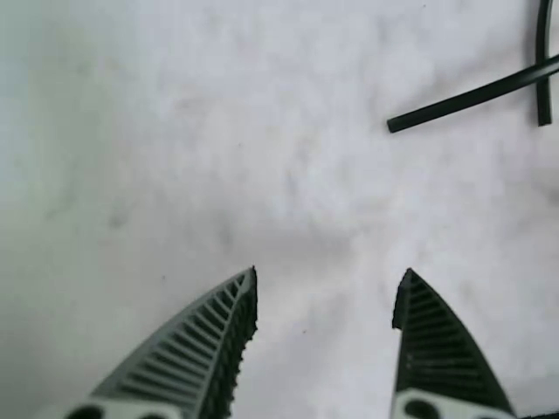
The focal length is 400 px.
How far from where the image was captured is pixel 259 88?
0.128 meters

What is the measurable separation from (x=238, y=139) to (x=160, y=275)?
0.175ft

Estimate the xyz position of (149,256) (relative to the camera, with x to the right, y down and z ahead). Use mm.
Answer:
(-41, 17, 136)

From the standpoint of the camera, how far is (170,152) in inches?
5.22

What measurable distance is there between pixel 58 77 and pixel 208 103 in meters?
0.052

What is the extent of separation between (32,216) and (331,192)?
0.336 feet

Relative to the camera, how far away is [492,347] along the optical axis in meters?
0.129

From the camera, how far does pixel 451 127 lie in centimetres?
12.5

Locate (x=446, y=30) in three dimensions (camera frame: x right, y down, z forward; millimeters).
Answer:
(54, -53, 122)

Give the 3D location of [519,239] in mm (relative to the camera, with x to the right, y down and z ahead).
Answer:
(78, 11, 125)

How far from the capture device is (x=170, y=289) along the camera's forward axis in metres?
0.136

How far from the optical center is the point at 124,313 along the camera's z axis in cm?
13.8

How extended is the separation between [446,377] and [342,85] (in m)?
0.087

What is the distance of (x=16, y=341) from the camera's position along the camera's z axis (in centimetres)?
14.1

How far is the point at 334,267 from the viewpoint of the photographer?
131mm

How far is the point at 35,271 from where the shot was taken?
0.139 metres

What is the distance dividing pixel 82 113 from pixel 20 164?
2.8 cm

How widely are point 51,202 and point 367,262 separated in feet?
0.357
